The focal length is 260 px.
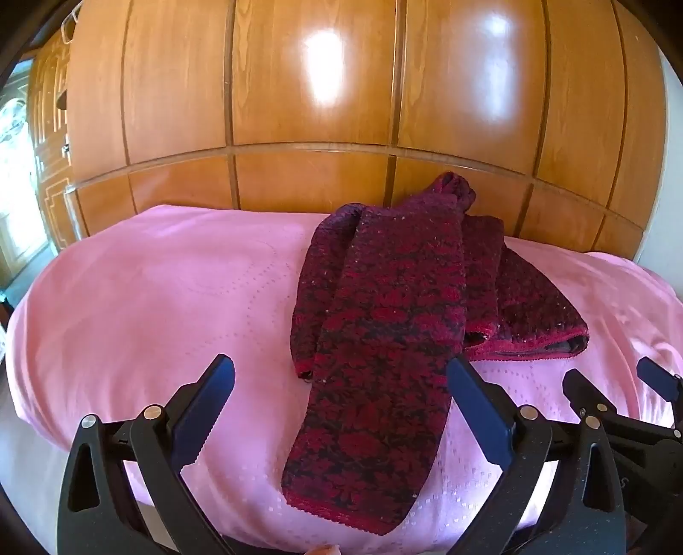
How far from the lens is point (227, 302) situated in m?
0.342

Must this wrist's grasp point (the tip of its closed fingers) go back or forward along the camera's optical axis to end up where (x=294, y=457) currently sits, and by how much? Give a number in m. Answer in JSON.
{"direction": "forward", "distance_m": 0.033}

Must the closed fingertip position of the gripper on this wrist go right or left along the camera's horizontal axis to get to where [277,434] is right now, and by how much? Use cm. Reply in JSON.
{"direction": "left", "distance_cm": 5.8}

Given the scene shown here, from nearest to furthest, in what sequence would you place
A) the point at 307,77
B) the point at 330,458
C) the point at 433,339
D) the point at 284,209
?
the point at 330,458, the point at 433,339, the point at 307,77, the point at 284,209

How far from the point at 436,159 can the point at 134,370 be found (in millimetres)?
774

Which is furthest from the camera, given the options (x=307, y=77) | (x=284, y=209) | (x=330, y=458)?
(x=284, y=209)

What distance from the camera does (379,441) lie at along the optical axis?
16.9cm

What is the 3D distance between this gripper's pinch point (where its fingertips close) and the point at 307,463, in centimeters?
10.1

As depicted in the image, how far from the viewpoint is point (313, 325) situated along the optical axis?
28.5 cm

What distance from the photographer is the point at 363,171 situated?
66.2cm

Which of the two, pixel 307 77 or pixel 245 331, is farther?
pixel 307 77

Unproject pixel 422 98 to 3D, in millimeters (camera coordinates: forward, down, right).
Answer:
(531, -473, 207)

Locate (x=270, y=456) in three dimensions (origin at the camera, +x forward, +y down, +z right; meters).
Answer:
(0.185, 0.149, -0.062)

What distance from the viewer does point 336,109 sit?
22.52 inches

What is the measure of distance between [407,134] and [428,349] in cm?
58.0

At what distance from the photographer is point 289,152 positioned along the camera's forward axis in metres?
0.647

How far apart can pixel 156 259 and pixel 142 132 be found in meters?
0.623

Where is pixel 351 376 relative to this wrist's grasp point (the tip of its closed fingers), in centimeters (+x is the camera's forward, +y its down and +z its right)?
(9.1, 4.7, 0.9)

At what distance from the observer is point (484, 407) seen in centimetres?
7.8

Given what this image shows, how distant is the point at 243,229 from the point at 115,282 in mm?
300

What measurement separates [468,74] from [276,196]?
650 mm

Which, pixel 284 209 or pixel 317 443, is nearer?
pixel 317 443

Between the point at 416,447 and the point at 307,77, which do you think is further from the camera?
the point at 307,77

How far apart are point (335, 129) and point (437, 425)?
0.673m

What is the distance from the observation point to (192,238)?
0.497m

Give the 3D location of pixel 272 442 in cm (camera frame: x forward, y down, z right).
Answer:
(19.7, 14.1, -6.2)

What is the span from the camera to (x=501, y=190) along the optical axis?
0.641 meters
